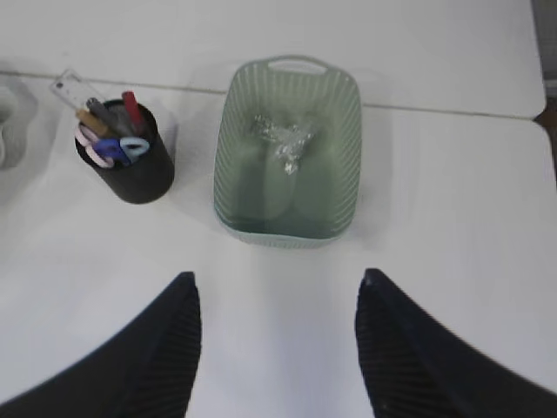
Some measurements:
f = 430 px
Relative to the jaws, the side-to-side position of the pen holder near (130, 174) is 14cm left.
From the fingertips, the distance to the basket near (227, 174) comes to 37cm.
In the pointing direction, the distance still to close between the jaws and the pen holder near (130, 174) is 31cm.
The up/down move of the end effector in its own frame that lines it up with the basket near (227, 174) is 11cm down.
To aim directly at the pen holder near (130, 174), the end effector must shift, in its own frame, down.
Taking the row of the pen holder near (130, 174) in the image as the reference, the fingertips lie below it.
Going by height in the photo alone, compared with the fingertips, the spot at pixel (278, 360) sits lower.
